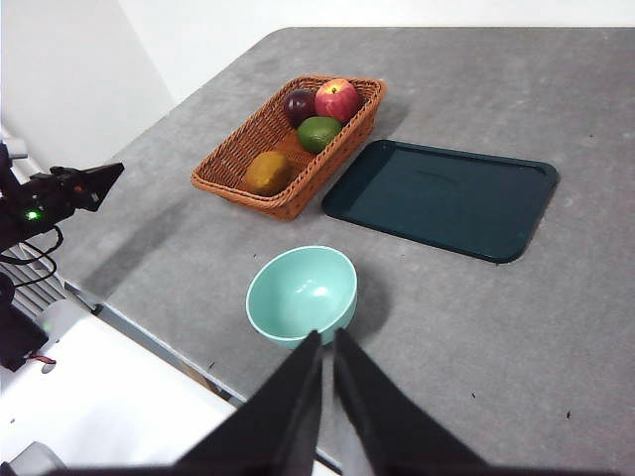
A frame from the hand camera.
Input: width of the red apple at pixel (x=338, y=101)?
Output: Around 7.0 cm, I'd say.
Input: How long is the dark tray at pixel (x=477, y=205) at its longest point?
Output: Estimated 26.6 cm.
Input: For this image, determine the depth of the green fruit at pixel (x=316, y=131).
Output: Maybe 65.3 cm.
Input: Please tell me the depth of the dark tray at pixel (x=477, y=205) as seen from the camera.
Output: That's 53.8 cm.
